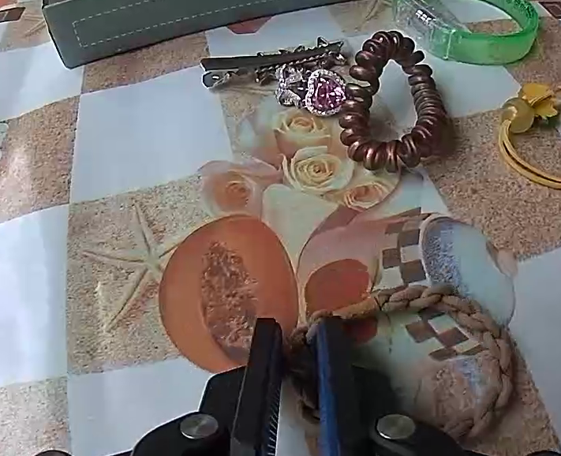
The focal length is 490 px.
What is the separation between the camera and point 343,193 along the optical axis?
0.526 ft

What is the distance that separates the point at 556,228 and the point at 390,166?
61 mm

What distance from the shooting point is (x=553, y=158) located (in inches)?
6.38

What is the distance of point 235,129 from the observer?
0.18 m

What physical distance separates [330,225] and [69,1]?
6.15 inches

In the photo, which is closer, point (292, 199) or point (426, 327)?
point (426, 327)

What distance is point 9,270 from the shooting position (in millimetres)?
151

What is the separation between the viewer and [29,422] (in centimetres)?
12.0

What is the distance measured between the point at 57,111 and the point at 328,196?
12.9 cm

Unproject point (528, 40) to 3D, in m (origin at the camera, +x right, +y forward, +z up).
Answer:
(0.114, 0.193, 0.086)

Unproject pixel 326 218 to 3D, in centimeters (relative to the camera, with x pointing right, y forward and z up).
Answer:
(1.5, 15.5, 0.3)

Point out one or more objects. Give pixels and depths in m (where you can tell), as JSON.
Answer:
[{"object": "braided bracelet", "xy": [461, 362]}, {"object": "tabletop", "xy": [154, 133], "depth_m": 0.185}]

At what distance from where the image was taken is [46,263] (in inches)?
5.97

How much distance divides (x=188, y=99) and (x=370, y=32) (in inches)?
3.66

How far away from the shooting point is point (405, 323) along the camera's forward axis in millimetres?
131

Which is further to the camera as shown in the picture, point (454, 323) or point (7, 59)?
point (7, 59)

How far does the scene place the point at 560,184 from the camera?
0.506 feet
